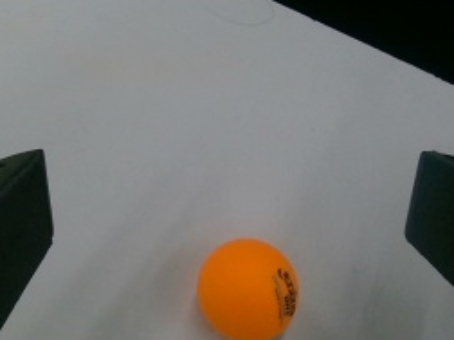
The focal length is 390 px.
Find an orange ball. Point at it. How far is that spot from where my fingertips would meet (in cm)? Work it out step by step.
Where the fingertips would meet: pixel (222, 168), depth ≈ 11.2 cm
Orange ball: pixel (247, 277), depth ≈ 14.3 cm
Ahead = object depth - fingertip depth = 14.3 - 11.2 = 3.1 cm
Right of the fingertips ≈ 1.2 cm
Down from the fingertips ≈ 4.0 cm
Total distance = sqrt(ahead^2 + right^2 + down^2) = sqrt(3.1^2 + 1.2^2 + 4.0^2) = 5.2 cm
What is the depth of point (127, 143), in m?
0.21
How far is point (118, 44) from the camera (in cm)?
25.2
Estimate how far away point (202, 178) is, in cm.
20.6
